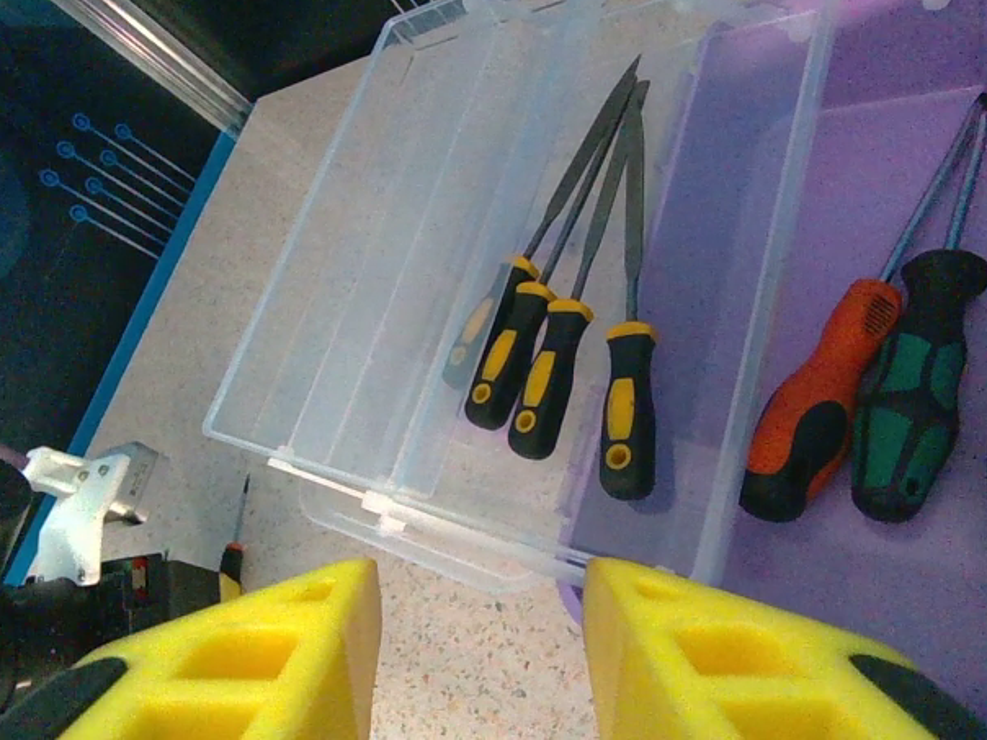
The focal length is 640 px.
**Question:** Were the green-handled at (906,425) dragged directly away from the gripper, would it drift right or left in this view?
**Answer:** right

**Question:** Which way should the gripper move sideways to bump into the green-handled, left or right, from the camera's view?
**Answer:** right

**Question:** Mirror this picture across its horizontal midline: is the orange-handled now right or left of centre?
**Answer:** right

